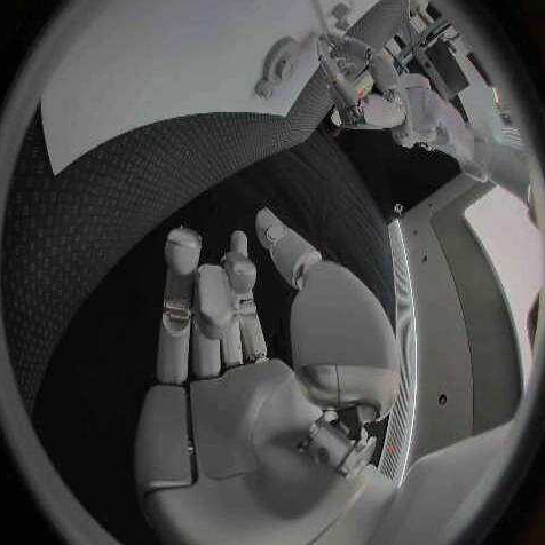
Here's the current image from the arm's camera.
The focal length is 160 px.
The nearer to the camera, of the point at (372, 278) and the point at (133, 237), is the point at (133, 237).
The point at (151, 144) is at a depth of 95 millimetres.
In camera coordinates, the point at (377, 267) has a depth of 1440 millimetres.
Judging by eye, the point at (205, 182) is 230 millimetres from the camera.
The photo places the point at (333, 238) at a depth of 1117 millimetres.
